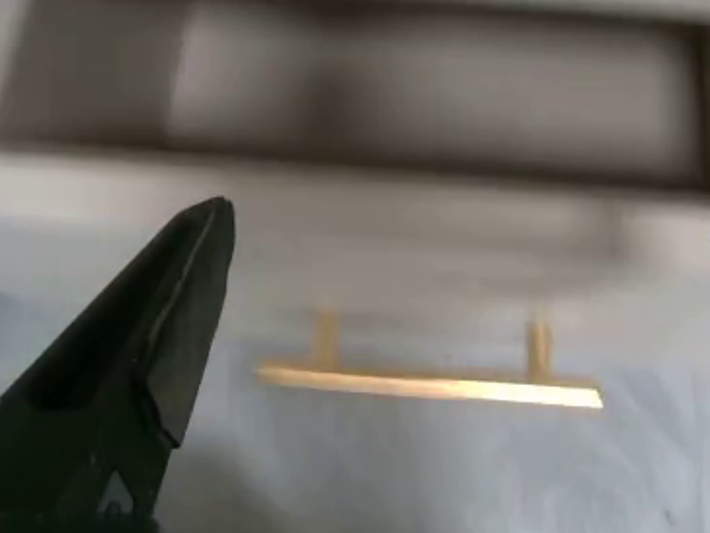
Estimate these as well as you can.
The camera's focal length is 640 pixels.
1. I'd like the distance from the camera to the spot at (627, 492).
about 628 mm
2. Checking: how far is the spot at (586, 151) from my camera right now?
about 357 mm
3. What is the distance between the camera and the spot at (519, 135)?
about 363 mm
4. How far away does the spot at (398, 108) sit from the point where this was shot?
about 376 mm
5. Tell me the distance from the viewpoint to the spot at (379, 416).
about 675 mm
